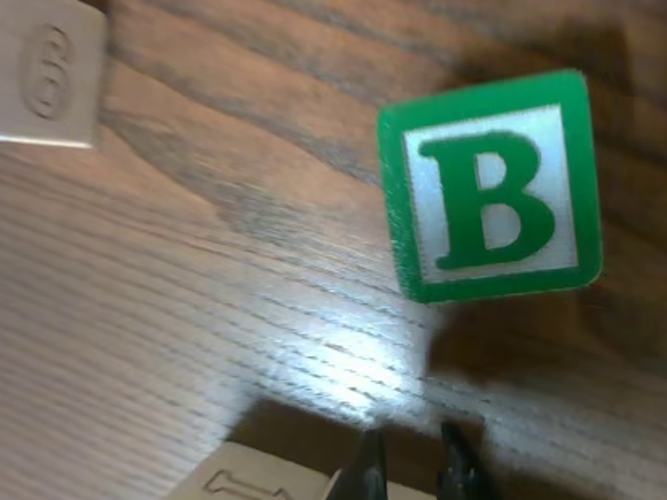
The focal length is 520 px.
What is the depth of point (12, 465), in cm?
14.3
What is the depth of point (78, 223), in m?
0.125
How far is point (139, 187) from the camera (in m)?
0.120
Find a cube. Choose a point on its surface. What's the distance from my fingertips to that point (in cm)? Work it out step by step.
Where the fingertips would meet: at (394, 473), depth ≈ 9.5 cm
Cube: at (485, 145), depth ≈ 7.5 cm
Ahead = object depth - fingertip depth = 7.5 - 9.5 = -2.0 cm
Right of the fingertips ≈ 1.3 cm
Down from the fingertips ≈ -5.4 cm
Straight-line distance = sqrt(ahead^2 + right^2 + down^2) = sqrt((-2.0)^2 + 1.3^2 + (-5.4)^2) = 5.9 cm
